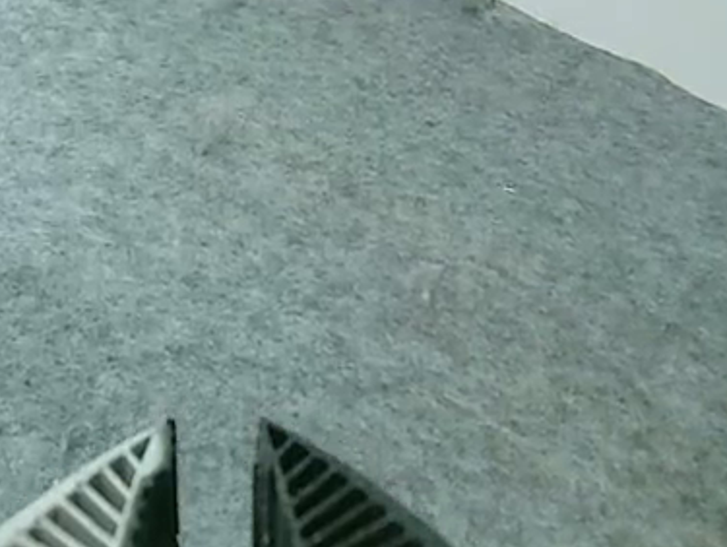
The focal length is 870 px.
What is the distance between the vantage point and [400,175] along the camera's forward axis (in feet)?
1.188

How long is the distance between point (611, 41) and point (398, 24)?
4.47 inches

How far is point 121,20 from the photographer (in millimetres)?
397

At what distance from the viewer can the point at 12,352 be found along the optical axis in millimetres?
254

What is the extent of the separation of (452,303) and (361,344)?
0.139 ft

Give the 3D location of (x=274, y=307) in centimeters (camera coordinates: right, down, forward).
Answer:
(-3.0, 1.1, 29.3)

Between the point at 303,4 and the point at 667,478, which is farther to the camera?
the point at 303,4

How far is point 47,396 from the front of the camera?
0.246m

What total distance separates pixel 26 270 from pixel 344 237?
4.53 inches

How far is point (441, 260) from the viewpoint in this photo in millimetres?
330

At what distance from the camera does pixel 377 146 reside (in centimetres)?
37.3

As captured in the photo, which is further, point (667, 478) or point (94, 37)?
point (94, 37)

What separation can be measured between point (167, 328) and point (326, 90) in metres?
0.162

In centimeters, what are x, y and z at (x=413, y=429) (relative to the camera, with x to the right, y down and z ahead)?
(1.5, 4.8, 27.1)

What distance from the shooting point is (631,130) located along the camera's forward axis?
1.401 feet

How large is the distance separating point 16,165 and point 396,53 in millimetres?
196

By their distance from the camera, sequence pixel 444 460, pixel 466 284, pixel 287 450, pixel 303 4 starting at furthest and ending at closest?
1. pixel 303 4
2. pixel 466 284
3. pixel 444 460
4. pixel 287 450

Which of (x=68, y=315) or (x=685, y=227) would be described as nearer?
(x=68, y=315)

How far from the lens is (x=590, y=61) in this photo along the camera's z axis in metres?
0.466

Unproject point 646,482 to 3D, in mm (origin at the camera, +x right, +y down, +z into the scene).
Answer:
(87, 65, 279)

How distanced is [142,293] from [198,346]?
0.028m

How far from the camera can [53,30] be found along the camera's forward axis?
379mm

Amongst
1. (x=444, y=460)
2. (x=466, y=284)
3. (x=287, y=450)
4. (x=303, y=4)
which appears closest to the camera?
(x=287, y=450)
